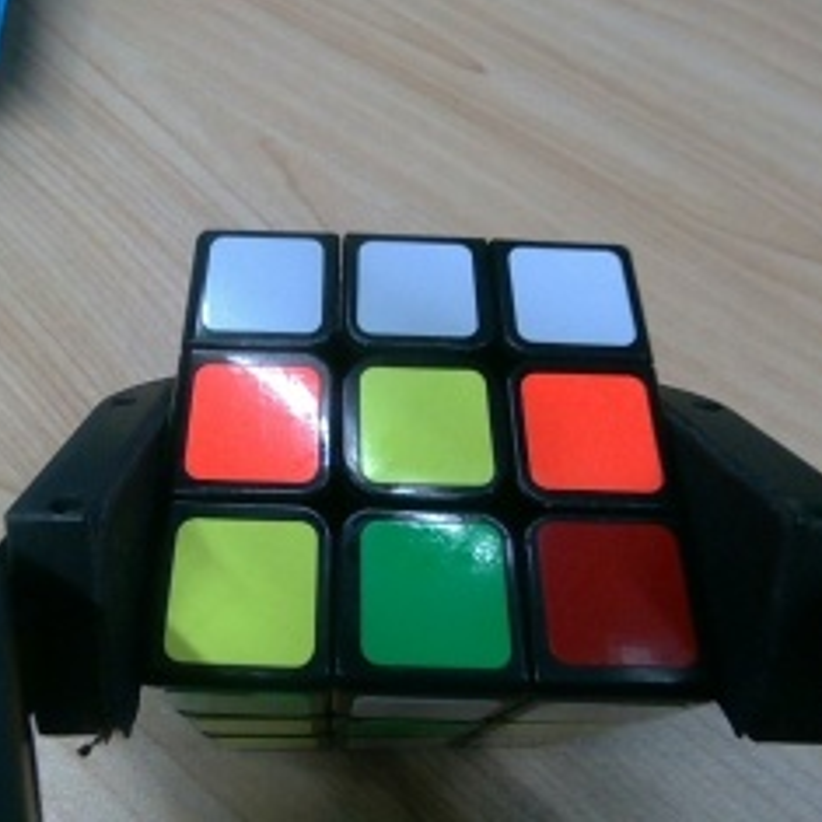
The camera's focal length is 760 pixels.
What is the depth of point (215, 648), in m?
0.074
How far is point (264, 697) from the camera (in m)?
0.074
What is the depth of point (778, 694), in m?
0.069
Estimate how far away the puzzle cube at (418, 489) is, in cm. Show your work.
Physical size ≈ 5.4 cm
Endpoints: (173, 489), (669, 489)
Size in pixels = 669 - 173 = 496 px
Distance from the camera = focal length * physical size / size in pixels = 760 * 5.4 / 496 = 8.3 cm
